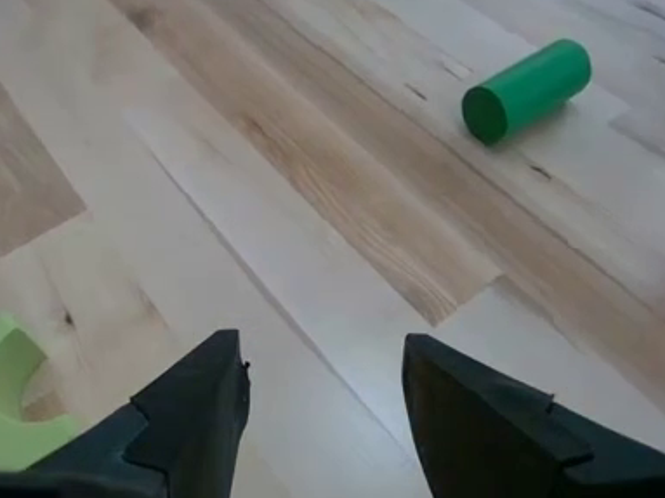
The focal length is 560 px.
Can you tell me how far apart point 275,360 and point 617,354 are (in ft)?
0.448

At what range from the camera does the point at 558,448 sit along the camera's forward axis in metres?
0.064

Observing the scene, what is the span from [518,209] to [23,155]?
0.249 metres

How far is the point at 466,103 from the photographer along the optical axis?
29.1cm

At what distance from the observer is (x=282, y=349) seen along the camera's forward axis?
9.00 inches

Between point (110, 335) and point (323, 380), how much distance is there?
91 mm

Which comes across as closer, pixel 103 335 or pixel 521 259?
pixel 103 335

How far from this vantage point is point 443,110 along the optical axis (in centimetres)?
30.9

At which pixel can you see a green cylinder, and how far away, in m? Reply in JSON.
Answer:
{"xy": [525, 89], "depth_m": 0.281}

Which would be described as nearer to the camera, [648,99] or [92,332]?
[92,332]

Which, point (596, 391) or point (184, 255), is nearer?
point (596, 391)

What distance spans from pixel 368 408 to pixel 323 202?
101mm

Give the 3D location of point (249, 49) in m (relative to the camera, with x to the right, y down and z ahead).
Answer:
(-0.050, -0.118, 0.331)

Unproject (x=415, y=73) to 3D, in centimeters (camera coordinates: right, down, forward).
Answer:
(4.6, -9.8, 32.5)

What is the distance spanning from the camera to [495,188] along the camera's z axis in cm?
28.1

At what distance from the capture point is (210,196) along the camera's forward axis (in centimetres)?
27.0

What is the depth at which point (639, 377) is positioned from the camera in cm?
23.2

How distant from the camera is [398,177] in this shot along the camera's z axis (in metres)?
0.281
